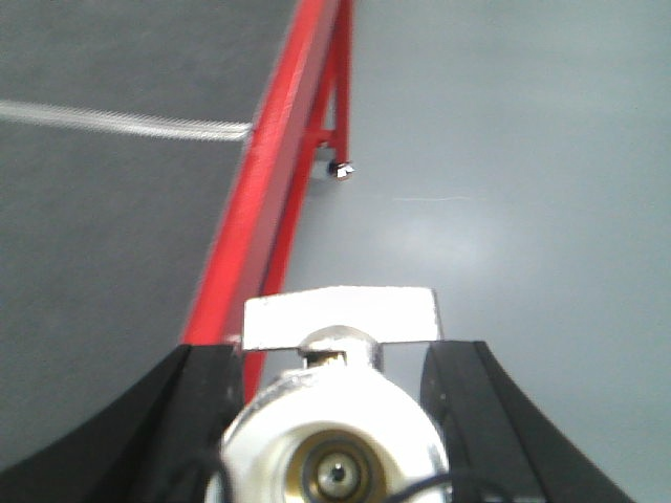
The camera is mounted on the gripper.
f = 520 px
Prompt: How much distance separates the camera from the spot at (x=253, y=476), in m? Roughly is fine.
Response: 0.10 m

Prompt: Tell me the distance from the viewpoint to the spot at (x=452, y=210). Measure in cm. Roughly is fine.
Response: 159 cm

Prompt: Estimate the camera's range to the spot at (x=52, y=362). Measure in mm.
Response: 471 mm

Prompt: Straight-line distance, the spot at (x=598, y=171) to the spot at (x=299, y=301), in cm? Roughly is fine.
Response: 169 cm

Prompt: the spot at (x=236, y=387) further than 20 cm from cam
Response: no

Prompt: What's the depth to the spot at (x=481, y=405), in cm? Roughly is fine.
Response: 9 cm

